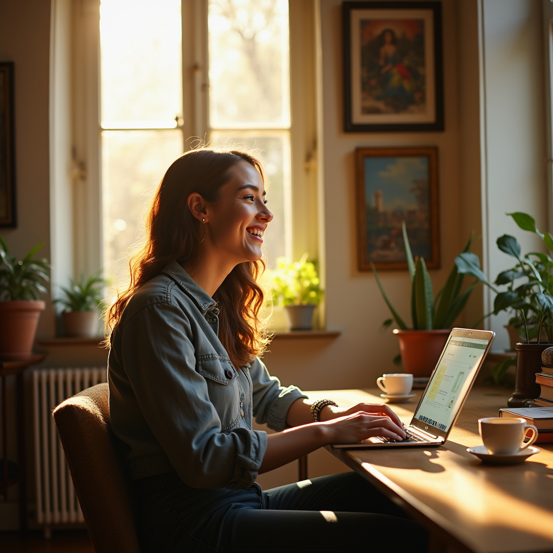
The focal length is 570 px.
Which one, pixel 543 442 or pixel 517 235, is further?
pixel 517 235

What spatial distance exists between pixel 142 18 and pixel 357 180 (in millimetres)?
1536

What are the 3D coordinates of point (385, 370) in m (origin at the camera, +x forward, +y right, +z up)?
(2.94, 0.56, -0.48)

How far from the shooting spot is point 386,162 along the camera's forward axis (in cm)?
293

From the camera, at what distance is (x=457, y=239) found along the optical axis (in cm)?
296

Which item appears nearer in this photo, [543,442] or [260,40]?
[543,442]

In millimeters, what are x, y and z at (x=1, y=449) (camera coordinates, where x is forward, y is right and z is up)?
(2842, -1358, -856)

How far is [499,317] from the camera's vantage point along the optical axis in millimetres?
2619

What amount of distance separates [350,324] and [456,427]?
153 centimetres

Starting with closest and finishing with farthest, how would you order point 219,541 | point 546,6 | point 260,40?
point 219,541
point 546,6
point 260,40

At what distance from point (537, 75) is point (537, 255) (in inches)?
43.6

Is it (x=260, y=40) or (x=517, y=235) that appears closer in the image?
(x=517, y=235)

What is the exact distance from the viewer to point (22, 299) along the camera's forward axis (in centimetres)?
276

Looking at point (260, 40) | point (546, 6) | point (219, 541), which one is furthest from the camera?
point (260, 40)

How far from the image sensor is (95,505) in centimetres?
113

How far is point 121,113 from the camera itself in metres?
3.22

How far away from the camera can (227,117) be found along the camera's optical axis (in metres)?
3.21

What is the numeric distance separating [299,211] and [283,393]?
5.50 feet

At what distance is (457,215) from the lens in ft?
9.73

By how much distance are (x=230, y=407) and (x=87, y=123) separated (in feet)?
7.91

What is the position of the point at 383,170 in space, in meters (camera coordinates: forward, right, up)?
(2.93, 0.55, 0.54)

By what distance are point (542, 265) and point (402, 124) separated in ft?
3.49

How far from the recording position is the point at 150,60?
3.22 metres
